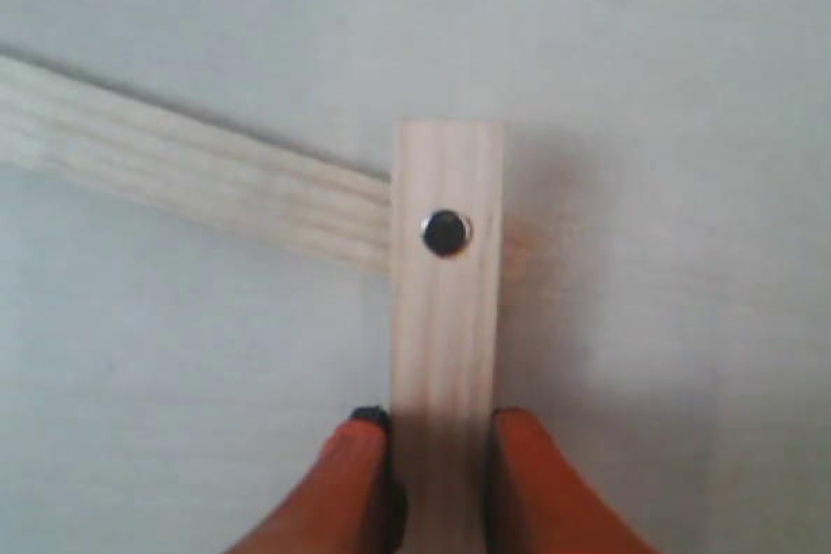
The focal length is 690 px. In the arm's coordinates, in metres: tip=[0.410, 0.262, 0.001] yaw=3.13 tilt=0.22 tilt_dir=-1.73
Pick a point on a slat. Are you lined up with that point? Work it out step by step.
Slat: pixel (449, 164)
Spot straight below the gripper: (438, 426)
Error right in the picture ≈ -0.002 m
Error up in the picture ≈ 0.050 m
Picture right, in the arm's axes = (cos(yaw), sin(yaw)) = (cos(3.13), sin(3.13)) = (-1.000, 0.012)
Picture up, in the arm's axes = (-sin(yaw), cos(yaw)) = (-0.012, -1.000)
Move = error right × picture right + error up × picture up = -0.002 × (-1.000, 0.012) + 0.050 × (-0.012, -1.000) = (0.001, -0.050) m
New position = tip + move = (0.410, 0.262) + (0.001, -0.050) = (0.411, 0.212) m
Length of the move = √(0.001² + (-0.050)²) = 0.050 m
Lined up (within 0.02 m)? 0.050 ≥ 0.02, so no
